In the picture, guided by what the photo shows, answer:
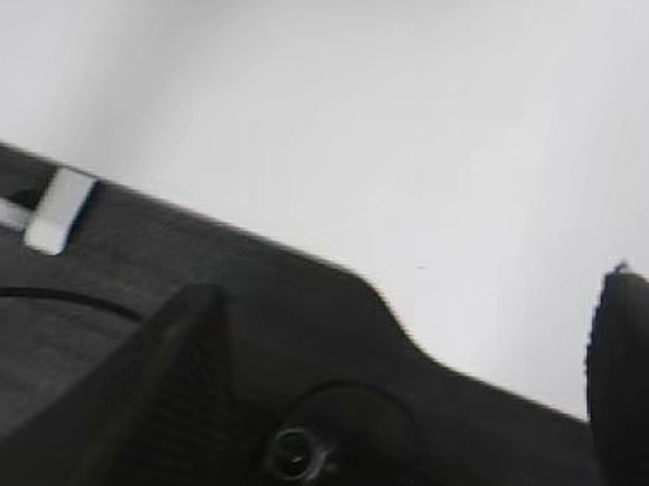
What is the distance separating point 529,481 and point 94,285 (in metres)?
0.694

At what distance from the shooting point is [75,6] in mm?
467

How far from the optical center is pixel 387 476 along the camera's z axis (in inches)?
44.34

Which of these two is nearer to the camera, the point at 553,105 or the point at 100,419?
the point at 100,419

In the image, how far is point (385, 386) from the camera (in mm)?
1182

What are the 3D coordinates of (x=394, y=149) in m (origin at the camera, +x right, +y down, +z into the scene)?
(0.033, -0.045, 0.402)

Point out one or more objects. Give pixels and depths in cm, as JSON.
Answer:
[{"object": "dark floor", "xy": [16, 340], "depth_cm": 133.2}]

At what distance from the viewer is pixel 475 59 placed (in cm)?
40.1

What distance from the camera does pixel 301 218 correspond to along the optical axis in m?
0.406

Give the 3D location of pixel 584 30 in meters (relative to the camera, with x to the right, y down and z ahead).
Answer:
(0.124, -0.102, 0.390)

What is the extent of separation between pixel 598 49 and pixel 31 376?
111.0 cm

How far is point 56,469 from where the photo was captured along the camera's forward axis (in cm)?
7.9

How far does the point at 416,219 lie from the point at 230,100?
116 mm

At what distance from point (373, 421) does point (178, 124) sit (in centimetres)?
81.3

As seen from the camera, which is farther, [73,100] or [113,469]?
[73,100]

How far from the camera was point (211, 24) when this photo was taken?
44.4 cm

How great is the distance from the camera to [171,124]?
43.6 centimetres

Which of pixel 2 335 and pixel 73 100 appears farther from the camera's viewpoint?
pixel 2 335
